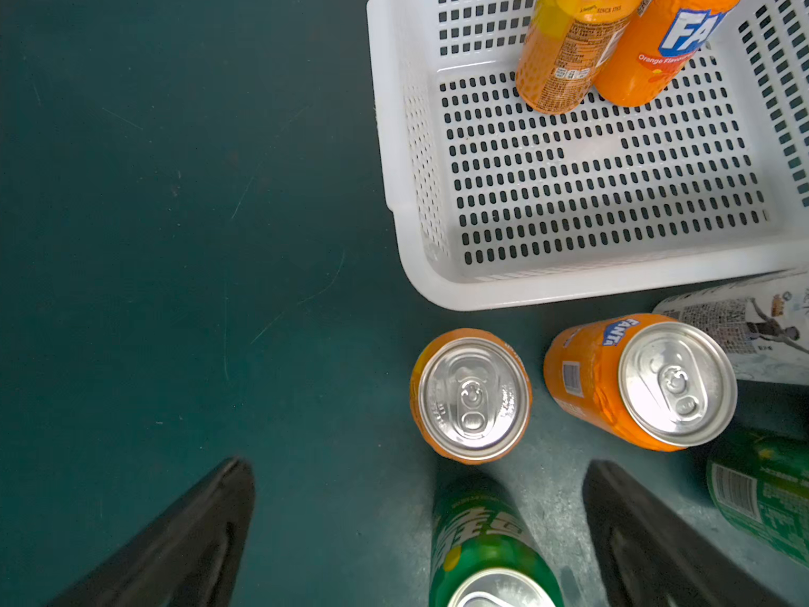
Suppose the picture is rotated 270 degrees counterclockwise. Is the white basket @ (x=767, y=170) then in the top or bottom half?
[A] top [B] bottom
[B]
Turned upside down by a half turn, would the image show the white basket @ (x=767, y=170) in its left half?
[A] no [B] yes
[B]
